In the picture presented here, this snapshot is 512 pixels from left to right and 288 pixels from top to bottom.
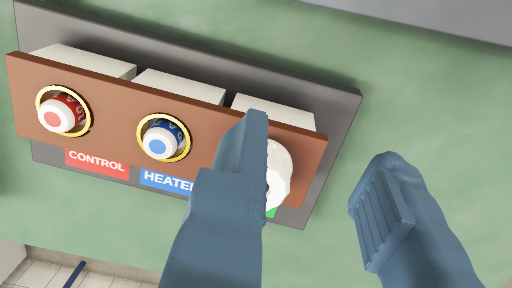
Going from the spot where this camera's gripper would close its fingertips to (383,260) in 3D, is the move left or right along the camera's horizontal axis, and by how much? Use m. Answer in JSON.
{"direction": "right", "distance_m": 0.044}

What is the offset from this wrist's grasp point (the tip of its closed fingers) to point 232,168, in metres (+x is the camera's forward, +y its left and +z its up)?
(-0.045, 0.010, -0.009)

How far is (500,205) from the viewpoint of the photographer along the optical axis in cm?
28.3

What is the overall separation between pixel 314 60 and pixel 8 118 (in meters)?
0.272

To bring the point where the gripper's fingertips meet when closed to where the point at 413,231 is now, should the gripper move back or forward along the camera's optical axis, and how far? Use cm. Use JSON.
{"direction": "back", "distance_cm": 4.4}

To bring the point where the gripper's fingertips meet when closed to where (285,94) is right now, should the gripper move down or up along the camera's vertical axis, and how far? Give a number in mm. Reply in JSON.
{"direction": "up", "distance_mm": 35}

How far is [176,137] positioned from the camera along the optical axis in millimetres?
204

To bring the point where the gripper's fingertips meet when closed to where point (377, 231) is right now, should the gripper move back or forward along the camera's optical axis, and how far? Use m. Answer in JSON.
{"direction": "back", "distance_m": 0.031}

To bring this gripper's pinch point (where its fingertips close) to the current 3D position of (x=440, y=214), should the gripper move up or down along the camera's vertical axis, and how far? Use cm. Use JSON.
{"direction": "down", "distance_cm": 2.6}

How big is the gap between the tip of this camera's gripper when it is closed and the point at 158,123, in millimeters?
85

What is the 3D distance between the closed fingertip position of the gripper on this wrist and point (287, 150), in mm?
59

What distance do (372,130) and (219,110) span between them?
0.431 feet

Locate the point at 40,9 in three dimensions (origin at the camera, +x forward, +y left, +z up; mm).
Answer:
(218, 146, 91)

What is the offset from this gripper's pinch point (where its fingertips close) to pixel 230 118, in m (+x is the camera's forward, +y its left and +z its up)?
(0.049, 0.018, 0.015)

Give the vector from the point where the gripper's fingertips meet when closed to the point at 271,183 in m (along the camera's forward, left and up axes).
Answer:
(0.035, -0.007, -0.023)

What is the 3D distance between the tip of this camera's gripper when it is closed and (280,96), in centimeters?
8.9

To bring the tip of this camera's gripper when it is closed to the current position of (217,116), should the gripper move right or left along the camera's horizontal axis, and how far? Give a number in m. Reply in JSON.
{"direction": "left", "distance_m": 0.026}

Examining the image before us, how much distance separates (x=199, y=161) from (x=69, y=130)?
9.0 cm

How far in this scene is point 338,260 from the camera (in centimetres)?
33.5

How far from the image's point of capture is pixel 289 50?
0.235 meters
